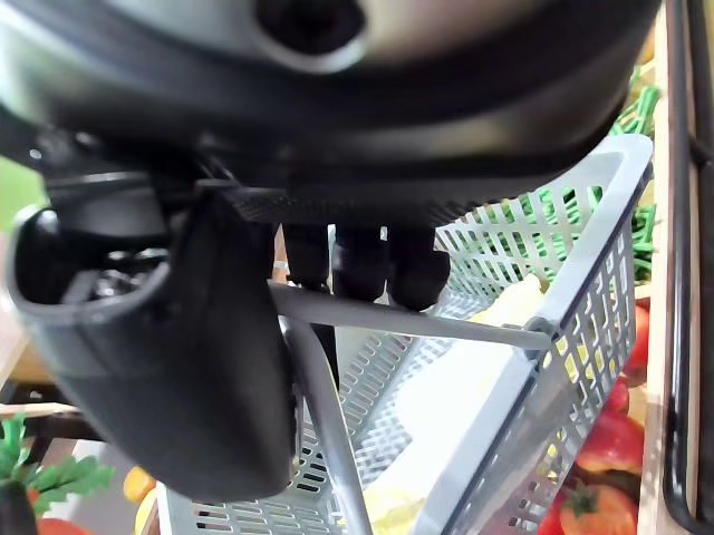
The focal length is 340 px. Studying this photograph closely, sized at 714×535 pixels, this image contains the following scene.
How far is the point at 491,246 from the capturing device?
34.3 centimetres

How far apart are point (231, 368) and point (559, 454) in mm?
246

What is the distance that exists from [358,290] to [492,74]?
0.09 meters

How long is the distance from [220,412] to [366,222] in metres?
0.05

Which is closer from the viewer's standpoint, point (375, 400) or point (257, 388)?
point (257, 388)

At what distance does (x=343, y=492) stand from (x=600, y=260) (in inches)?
6.53

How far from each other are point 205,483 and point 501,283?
352 millimetres

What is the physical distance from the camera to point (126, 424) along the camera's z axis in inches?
2.38

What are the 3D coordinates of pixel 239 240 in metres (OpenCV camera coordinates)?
(-0.022, -0.006, 0.061)

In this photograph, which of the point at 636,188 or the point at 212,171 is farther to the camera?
the point at 636,188

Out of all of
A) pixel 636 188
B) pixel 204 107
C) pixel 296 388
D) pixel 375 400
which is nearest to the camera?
pixel 204 107

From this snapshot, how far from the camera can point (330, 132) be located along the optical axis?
4.6 cm

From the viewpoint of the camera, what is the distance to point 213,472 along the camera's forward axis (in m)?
0.08

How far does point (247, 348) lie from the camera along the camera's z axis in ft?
0.22

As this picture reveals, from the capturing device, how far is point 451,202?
0.06 metres

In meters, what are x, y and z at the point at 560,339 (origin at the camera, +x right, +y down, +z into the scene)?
(0.100, 0.034, 0.170)

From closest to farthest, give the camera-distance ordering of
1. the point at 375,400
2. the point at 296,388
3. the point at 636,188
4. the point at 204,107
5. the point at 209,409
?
the point at 204,107, the point at 209,409, the point at 296,388, the point at 636,188, the point at 375,400

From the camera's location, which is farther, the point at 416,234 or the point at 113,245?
the point at 416,234

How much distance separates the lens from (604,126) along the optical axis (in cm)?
5.9

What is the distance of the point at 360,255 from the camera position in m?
0.12

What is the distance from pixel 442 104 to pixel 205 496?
0.328ft

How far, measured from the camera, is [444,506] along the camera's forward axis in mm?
149

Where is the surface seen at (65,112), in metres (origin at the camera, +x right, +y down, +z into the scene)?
(-0.038, -0.020, 0.042)
